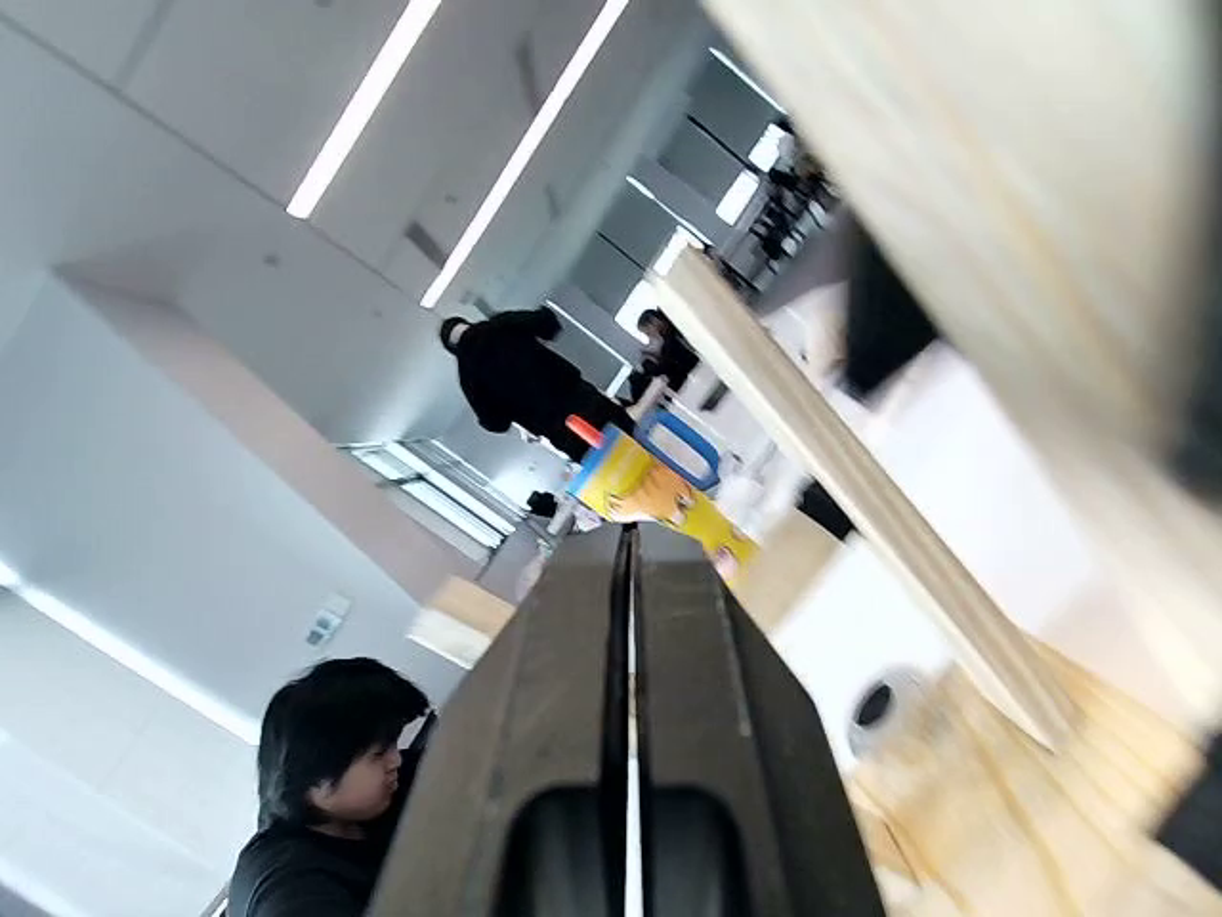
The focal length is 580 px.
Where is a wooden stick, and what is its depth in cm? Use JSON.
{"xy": [1041, 696], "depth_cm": 20.1}
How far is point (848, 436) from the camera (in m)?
0.170
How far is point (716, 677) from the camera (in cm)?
6.1
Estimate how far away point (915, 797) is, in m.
0.249
